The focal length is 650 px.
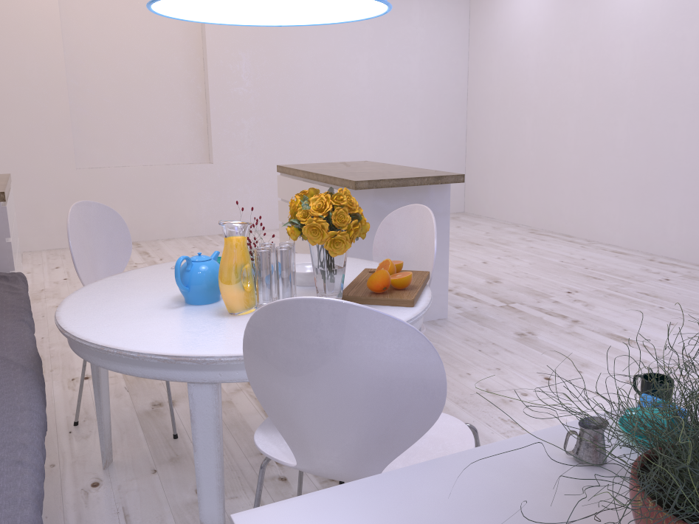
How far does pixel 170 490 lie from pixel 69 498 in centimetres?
31

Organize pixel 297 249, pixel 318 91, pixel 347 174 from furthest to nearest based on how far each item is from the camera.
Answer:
pixel 318 91, pixel 297 249, pixel 347 174

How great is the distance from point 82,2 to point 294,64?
77.4 inches

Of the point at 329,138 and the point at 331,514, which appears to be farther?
the point at 329,138

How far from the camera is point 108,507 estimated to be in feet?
6.61

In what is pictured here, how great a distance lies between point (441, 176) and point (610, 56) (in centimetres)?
303

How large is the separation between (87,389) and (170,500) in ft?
3.43

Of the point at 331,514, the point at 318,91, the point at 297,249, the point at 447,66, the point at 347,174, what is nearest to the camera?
the point at 331,514

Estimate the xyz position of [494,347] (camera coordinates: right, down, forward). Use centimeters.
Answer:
(74, 44, 332)

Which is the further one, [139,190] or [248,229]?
[139,190]

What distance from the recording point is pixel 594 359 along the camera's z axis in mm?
3145

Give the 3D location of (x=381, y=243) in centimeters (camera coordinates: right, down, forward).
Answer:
(13, -7, 256)

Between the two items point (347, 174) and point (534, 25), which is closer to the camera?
point (347, 174)

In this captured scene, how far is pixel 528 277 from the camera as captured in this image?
4.69 meters

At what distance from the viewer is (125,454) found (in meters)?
2.33

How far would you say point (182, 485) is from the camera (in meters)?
2.13

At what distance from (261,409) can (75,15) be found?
4.57 m

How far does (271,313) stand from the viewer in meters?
1.28

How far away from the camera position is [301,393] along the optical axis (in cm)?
129

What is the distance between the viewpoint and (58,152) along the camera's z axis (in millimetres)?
5742

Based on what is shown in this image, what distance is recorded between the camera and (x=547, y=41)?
6.21 meters

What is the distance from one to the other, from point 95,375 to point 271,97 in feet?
15.6

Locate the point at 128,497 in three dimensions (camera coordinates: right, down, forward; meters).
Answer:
(-0.70, 0.74, 2.06)
